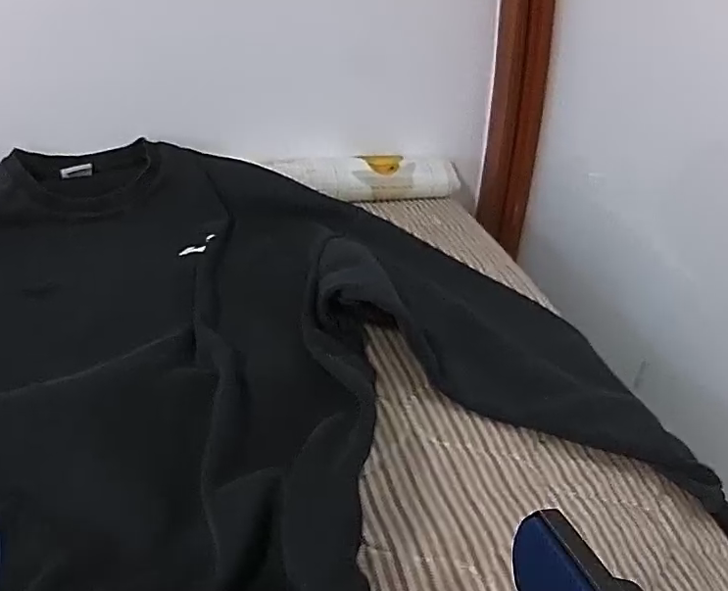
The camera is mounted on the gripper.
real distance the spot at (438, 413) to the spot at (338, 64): 468 mm
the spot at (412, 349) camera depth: 486 mm
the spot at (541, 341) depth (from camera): 533 mm
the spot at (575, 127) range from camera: 723 mm
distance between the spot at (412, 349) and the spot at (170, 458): 210 mm
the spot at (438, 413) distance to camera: 460 mm
